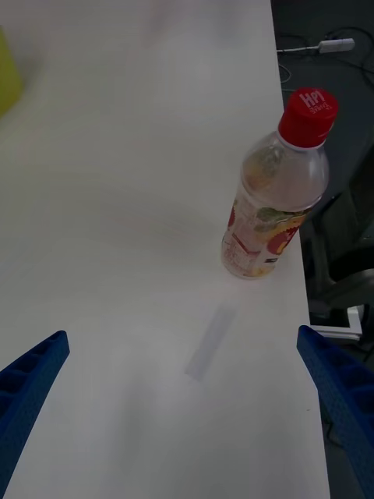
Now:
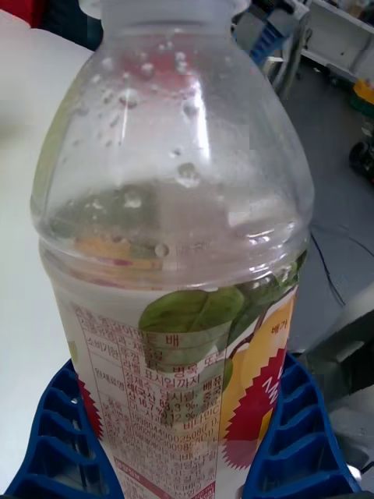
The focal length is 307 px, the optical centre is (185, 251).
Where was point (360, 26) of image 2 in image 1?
out of view
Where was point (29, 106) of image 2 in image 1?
[38, 35]
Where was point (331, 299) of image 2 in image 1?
out of view
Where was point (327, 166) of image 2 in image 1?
out of view
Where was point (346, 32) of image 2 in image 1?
out of view
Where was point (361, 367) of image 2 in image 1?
out of view
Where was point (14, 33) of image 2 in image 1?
out of view
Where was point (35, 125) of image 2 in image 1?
[49, 51]
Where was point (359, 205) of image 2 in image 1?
out of view
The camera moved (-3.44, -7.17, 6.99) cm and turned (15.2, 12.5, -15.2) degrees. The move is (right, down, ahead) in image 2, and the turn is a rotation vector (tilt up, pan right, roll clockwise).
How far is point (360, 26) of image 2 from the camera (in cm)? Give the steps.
Same point in image 1: out of view, so can't triangulate
Depth by eye ≈ 445.6 cm
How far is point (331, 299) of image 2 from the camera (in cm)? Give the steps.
Same point in image 1: out of view, so can't triangulate
Depth by eye ≈ 180.8 cm
